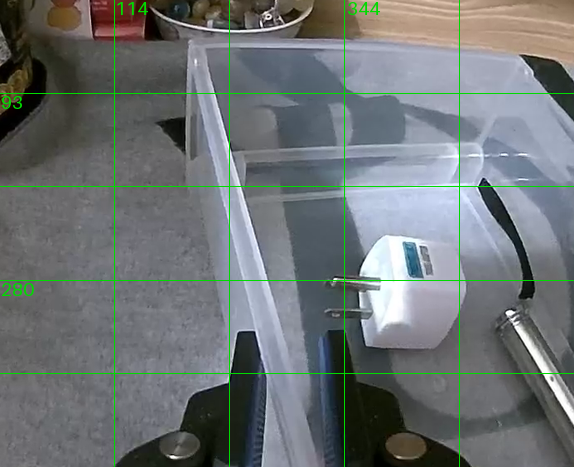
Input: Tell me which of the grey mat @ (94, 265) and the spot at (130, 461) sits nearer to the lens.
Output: The spot at (130, 461).
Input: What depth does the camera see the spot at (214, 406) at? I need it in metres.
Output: ~0.092 m.
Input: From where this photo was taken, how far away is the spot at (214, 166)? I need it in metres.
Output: ~0.144 m.
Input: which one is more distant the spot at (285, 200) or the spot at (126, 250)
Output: The spot at (285, 200).
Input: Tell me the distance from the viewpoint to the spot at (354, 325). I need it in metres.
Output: ~0.202 m.
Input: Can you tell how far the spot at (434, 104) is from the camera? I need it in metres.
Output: ~0.232 m.
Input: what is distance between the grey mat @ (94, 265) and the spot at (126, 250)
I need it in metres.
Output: ~0.015 m.
